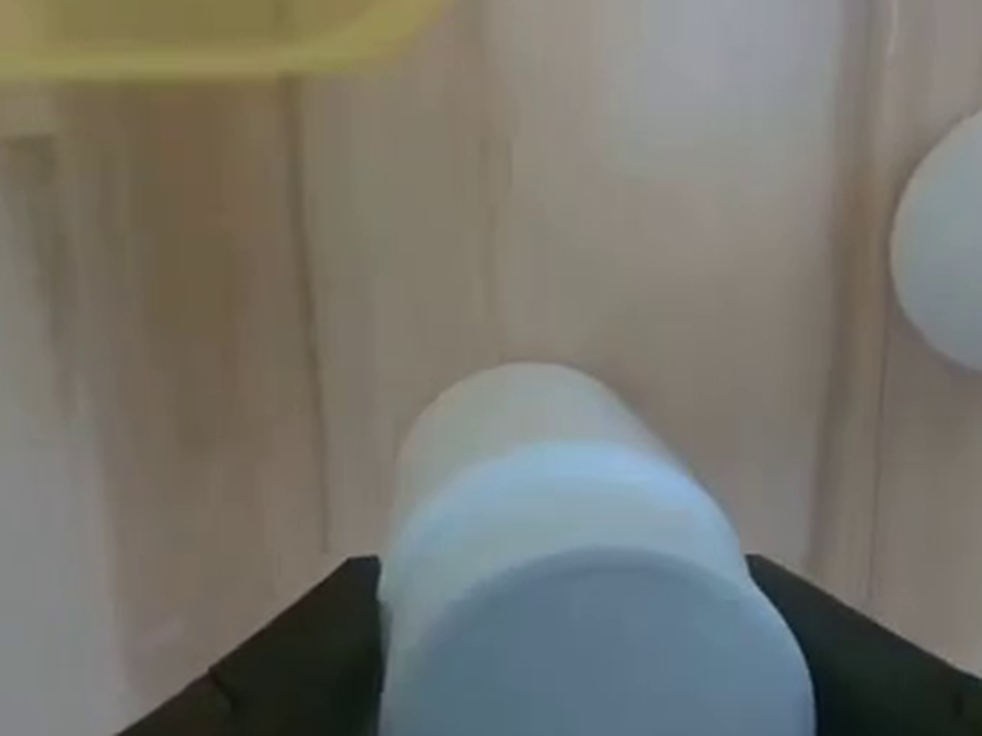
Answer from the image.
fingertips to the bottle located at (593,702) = 0.03 m
